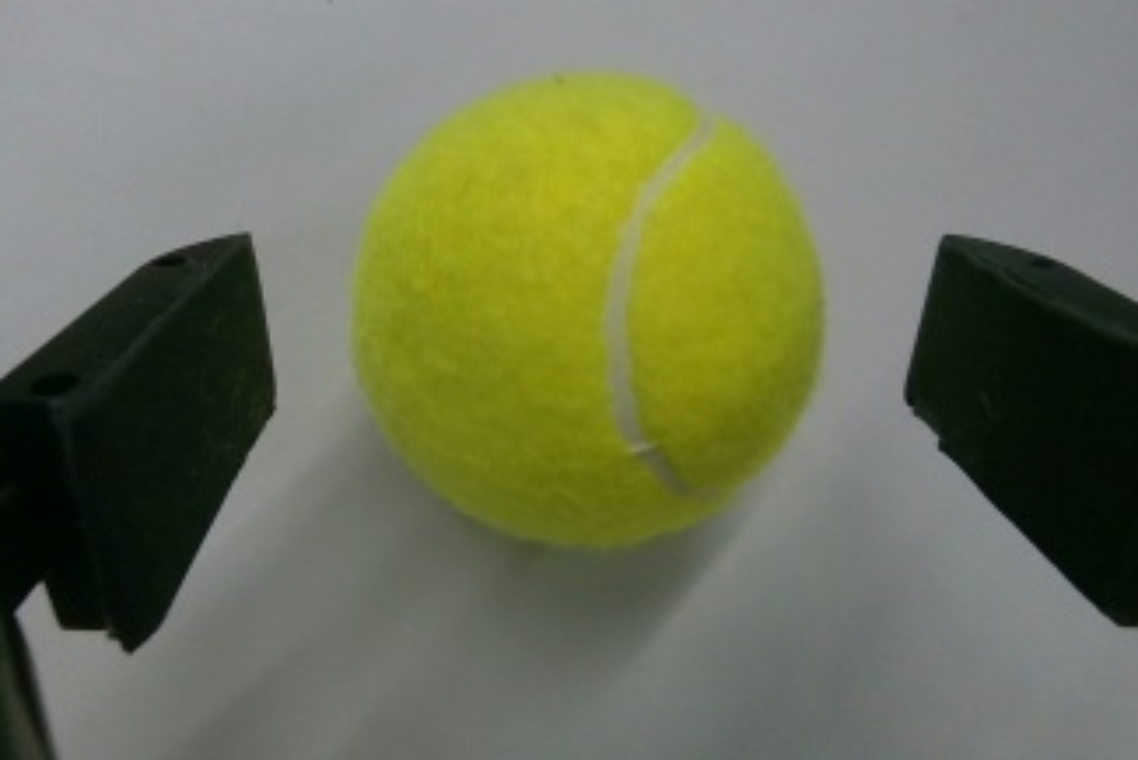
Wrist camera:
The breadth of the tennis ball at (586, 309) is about 2.3 inches.
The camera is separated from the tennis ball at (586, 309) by 3.1 inches.
